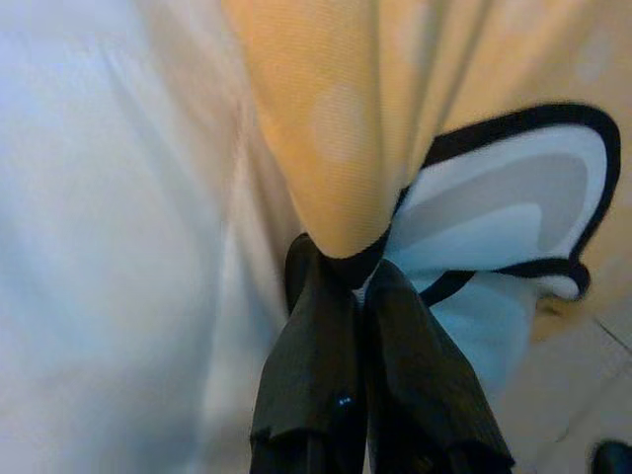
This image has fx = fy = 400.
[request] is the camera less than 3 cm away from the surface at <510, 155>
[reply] no
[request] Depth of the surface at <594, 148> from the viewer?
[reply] approximately 8.7 cm
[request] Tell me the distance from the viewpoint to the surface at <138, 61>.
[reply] approximately 8.8 cm
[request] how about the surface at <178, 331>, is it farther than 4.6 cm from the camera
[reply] yes
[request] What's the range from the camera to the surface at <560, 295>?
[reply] approximately 11.7 cm
